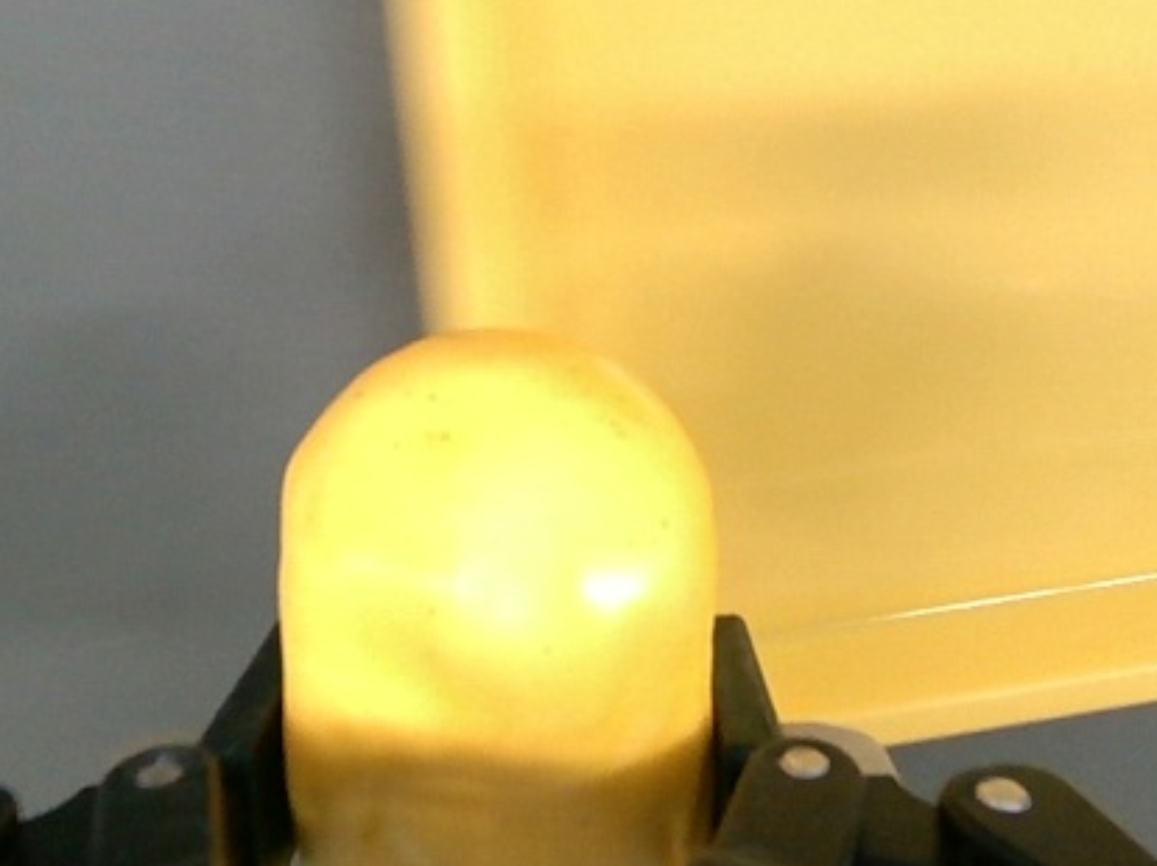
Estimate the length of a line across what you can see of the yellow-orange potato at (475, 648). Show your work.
Actual span ~ 5.2 cm
Edge pixels: (283, 648), (711, 648)
Apparent span = 711 - 283 = 428 px
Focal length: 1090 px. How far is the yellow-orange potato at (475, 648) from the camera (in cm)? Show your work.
Distance = focal length * actual span / apparent span = 1090 * 5.2 / 428 = 13.2 cm
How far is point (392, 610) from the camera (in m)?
0.12
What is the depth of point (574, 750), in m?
0.12
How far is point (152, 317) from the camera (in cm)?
27.5
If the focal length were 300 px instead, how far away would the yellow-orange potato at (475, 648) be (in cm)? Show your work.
Distance = focal length * actual span / apparent span = 300 * 5.2 / 428 = 3.6 cm
